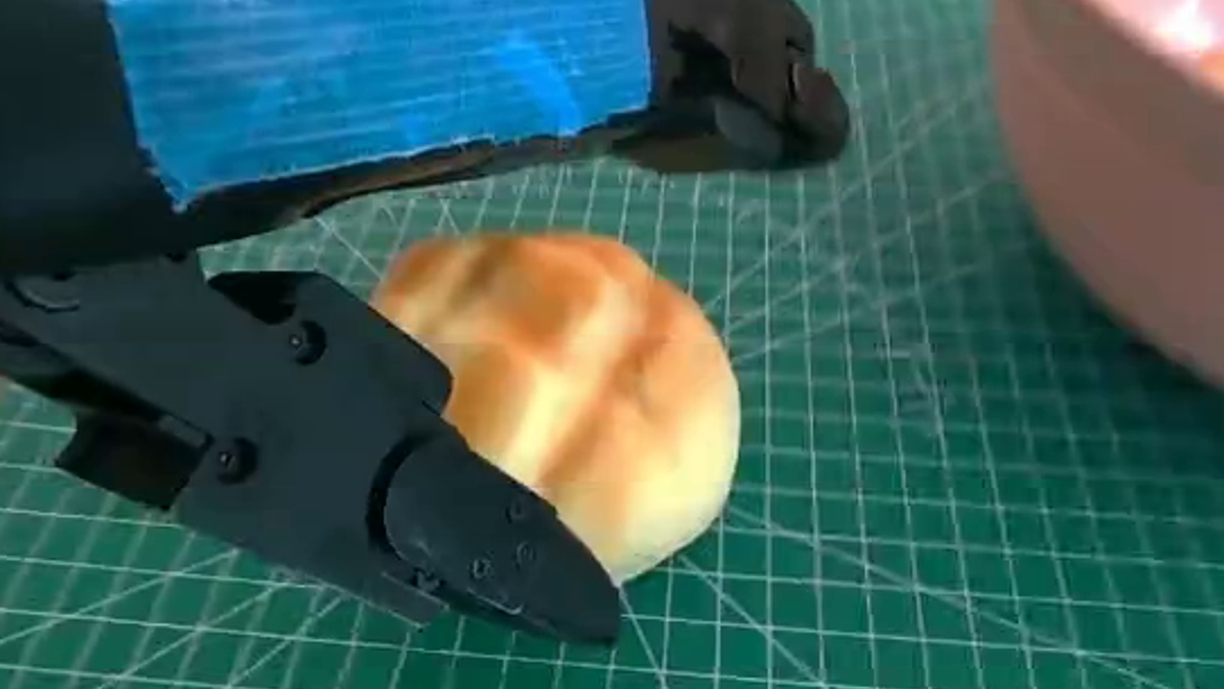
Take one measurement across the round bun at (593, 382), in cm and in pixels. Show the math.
Physical span ≈ 7.3 cm
Opposite edges: (439, 238), (724, 505)
Span in the image = √((724 - 439)² + (505 - 238)²) = 391 px
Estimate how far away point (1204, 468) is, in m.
0.190
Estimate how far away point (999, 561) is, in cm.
17.6
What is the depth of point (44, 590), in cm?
16.8
